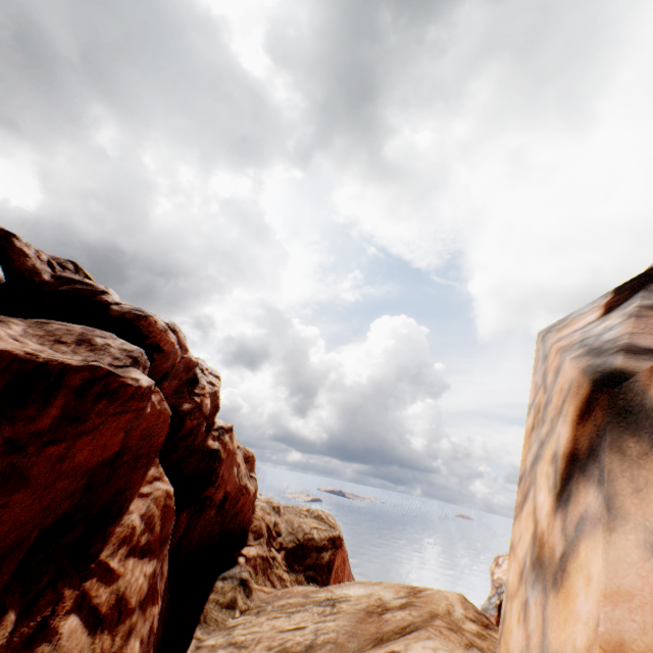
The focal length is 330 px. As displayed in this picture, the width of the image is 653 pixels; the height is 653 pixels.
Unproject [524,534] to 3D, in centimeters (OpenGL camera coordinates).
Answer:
(240, -251, -394)

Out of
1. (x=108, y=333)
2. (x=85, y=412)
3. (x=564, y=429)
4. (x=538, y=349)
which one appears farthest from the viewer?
(x=108, y=333)

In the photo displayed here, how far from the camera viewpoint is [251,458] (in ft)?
80.6

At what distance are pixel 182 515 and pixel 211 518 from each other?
10.7ft

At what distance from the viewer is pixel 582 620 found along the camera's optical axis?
2.07m

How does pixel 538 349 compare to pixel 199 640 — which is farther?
pixel 199 640

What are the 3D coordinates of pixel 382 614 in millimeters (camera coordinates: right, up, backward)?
(1738, -9007, -10203)

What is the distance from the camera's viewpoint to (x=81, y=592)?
7.07 metres

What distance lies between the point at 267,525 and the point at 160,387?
44.0 ft

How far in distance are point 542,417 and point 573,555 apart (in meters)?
2.58

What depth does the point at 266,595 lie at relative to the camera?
584 inches

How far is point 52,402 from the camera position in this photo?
262 inches

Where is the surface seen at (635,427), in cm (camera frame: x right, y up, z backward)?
(207, -67, -219)

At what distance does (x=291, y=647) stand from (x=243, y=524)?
10690 mm

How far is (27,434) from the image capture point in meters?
6.09

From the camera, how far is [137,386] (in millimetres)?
8469

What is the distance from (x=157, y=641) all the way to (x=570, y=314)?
14.7 metres

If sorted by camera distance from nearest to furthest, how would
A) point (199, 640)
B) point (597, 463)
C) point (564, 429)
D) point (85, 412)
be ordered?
point (597, 463), point (564, 429), point (85, 412), point (199, 640)

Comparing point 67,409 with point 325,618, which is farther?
point 325,618

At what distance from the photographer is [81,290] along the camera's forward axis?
35.9 feet

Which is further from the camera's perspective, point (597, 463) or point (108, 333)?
point (108, 333)

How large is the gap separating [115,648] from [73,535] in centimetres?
263

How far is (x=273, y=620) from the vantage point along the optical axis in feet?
37.4
